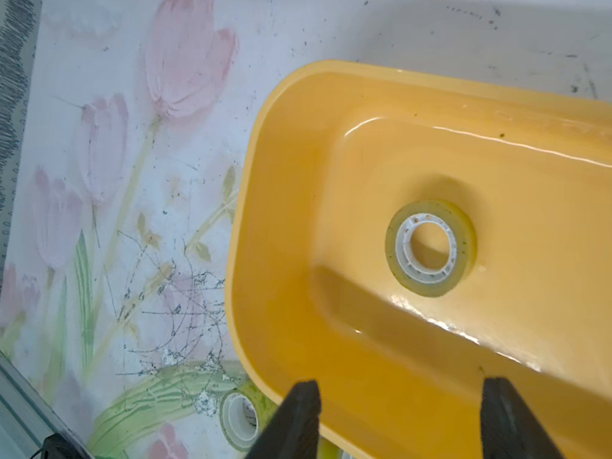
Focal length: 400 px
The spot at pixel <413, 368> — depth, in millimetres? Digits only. 242
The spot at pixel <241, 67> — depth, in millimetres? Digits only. 318
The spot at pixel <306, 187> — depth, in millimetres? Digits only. 259
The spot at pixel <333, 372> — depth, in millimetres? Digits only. 242
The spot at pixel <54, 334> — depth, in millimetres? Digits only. 507
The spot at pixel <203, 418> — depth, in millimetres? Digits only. 371
